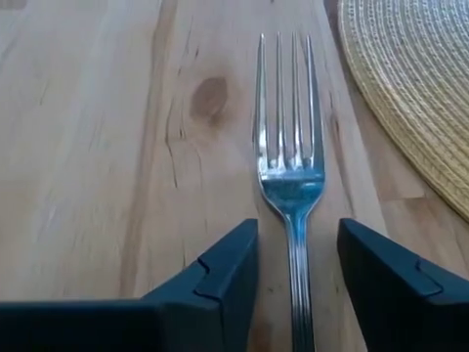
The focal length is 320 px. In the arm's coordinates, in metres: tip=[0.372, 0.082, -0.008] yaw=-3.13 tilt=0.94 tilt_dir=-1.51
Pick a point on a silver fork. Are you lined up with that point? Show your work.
Silver fork: pixel (292, 184)
Spot straight below the gripper: (301, 231)
Offset right in the image ≈ -0.002 m
Offset up in the image ≈ 0.017 m
Image right, in the arm's axes = (cos(yaw), sin(yaw)) = (cos(-3.13), sin(-3.13)) = (-1.000, -0.012)
Image up, in the arm's axes = (-sin(yaw), cos(yaw)) = (0.012, -1.000)
Move = offset right × image right + offset up × image up = -0.002 × (-1.000, -0.012) + 0.017 × (0.012, -1.000) = (0.002, -0.017) m
Goal = tip + move = (0.372, 0.082) + (0.002, -0.017) = (0.374, 0.065) m
Length of the move = √(0.002² + (-0.017)²) = 0.017 m
Lined up (within 0.02 m)? 0.017 < 0.02, so yes
